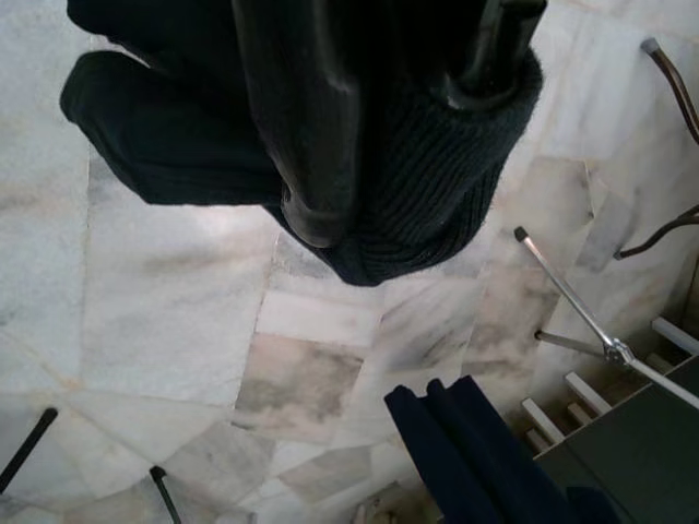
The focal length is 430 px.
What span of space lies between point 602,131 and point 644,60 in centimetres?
15.4

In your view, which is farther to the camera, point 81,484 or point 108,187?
point 81,484

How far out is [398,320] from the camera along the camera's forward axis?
3.464 feet

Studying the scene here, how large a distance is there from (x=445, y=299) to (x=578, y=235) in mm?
406

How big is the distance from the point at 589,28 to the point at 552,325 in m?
0.823

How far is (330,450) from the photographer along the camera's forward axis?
124.8 cm

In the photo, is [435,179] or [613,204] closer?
[435,179]

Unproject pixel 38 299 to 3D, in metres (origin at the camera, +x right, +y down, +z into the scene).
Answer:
(-0.518, 0.055, 0.725)

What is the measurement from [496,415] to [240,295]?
1.931 feet

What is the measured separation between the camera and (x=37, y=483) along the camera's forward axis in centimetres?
91.1

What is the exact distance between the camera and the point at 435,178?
0.065m

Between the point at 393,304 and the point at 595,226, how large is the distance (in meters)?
0.598

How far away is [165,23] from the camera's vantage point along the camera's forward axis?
0.124 meters

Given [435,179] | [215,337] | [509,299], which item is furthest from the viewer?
[509,299]

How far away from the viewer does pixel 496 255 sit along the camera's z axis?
1.066m

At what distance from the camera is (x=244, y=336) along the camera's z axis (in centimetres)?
91.2

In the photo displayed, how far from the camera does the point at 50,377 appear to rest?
802 millimetres

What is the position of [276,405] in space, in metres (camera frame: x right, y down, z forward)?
(-0.177, 0.335, 1.057)

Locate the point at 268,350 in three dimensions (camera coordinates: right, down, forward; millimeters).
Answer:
(-178, 183, 954)

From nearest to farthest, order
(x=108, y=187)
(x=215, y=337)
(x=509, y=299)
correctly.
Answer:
(x=108, y=187)
(x=215, y=337)
(x=509, y=299)

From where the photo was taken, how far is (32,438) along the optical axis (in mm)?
784

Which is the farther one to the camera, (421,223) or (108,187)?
(108,187)

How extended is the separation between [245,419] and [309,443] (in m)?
0.237
